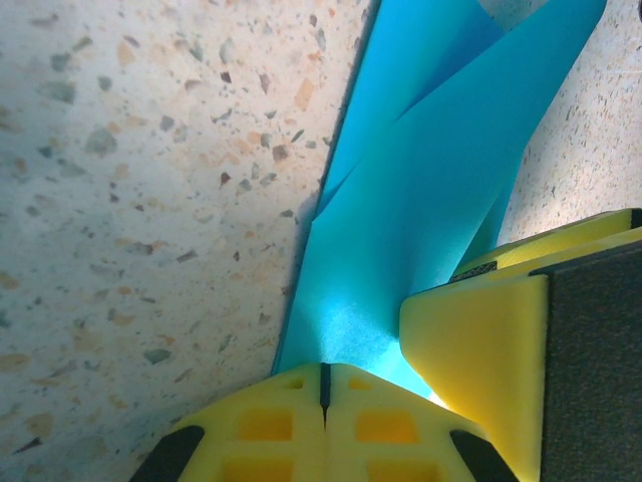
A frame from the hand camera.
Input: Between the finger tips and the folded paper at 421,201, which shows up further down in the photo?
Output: the finger tips
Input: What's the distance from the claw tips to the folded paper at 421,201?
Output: around 5.1 centimeters
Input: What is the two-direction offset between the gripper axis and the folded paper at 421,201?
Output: right: 2.4 centimeters and up: 3.6 centimeters
